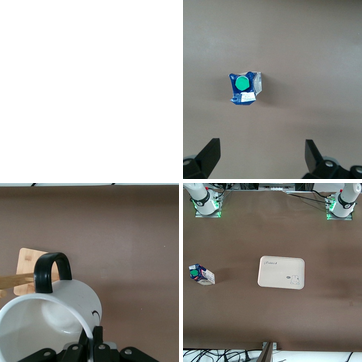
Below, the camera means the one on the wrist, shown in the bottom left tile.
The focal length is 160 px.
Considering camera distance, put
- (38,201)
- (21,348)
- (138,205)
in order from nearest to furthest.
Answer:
(21,348) → (138,205) → (38,201)

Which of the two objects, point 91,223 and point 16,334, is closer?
point 16,334

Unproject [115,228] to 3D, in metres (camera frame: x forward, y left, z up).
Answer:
(0.512, -0.084, 0.143)

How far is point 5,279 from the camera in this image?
0.327 meters

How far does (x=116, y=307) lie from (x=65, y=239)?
0.927ft

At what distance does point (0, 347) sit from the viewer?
15.5 cm

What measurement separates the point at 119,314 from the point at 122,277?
12.6 cm

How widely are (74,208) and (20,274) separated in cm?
27.9

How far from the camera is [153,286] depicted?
1.664ft

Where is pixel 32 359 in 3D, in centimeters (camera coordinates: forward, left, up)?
(10.5, 3.7, -5.7)

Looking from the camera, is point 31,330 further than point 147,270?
No

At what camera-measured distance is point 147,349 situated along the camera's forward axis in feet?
1.701

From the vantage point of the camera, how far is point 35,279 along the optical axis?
144mm

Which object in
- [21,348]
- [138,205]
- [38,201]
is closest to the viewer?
[21,348]

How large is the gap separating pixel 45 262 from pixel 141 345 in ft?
1.649

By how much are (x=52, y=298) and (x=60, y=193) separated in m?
0.485

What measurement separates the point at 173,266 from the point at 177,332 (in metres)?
0.222

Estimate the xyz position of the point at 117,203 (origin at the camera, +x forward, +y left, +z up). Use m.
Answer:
(0.508, -0.092, 0.224)

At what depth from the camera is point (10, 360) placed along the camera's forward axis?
0.522 feet

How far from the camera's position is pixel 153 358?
98 millimetres

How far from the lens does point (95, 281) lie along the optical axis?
0.527m

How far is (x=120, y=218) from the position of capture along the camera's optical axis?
0.509 meters

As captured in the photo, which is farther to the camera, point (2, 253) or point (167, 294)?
point (2, 253)
